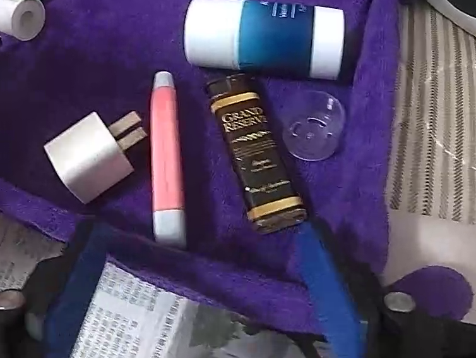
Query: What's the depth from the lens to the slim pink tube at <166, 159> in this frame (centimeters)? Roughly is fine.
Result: 16 centimeters
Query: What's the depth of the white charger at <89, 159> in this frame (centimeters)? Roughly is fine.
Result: 15 centimeters
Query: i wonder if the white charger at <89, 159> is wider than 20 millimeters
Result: yes
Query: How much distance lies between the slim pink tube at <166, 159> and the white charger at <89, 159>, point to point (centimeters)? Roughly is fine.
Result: 3 centimeters
